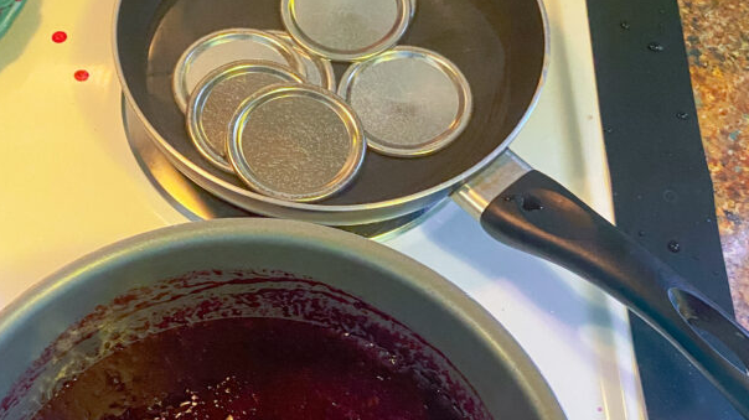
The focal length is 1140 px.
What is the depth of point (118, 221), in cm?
56.9
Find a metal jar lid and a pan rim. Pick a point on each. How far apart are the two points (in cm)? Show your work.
Metal jar lid: pixel (408, 100), depth: about 58.6 cm
Pan rim: pixel (321, 207), depth: about 52.2 cm
Gap in the image plane: about 7.7 cm
Depth gap = 58.6 - 52.2 = 6.4 cm
Total distance = sqrt(gap in the image plane^2 + depth gap^2) = sqrt(7.7^2 + 6.4^2) = 10.0 cm
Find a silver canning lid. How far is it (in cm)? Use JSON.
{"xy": [295, 143], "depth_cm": 56.7}
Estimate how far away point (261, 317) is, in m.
0.532
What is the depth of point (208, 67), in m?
0.599
